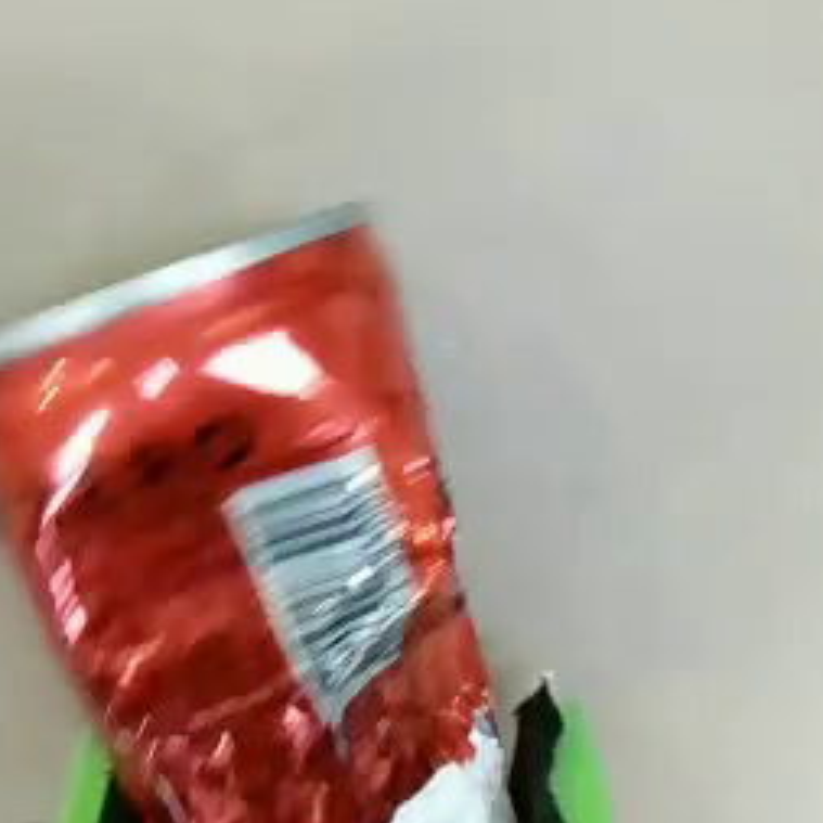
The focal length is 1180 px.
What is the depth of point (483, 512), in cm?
16.1
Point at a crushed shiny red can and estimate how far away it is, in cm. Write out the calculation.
Pixel: (248, 596)
Opposite edges: (113, 765), (485, 669)
Size in pixels = sqrt((485 - 113)**2 + (765 - 669)**2) = 384 px
True size ~ 4.3 cm
Distance from the camera = focal length * true size / size in pixels = 1180 * 4.3 / 384 = 13.2 cm
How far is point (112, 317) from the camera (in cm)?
12.0
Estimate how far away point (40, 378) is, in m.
0.12
